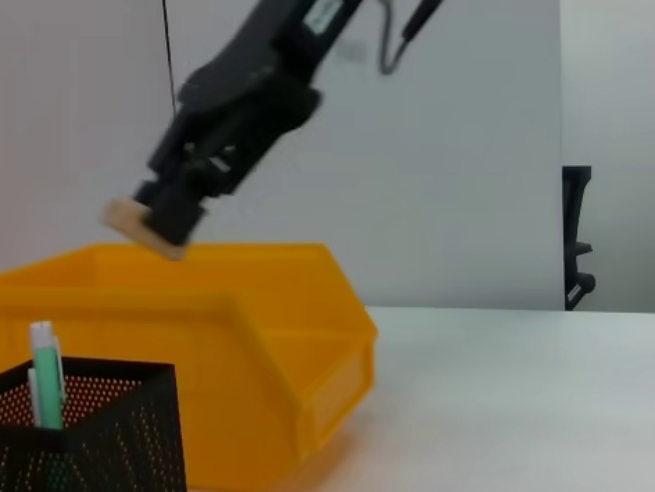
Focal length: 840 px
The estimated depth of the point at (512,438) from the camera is 536 mm.
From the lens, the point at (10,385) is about 370 mm away.
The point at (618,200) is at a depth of 2357 mm.
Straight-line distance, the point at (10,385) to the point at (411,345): 426 mm.
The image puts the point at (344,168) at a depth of 882 mm.
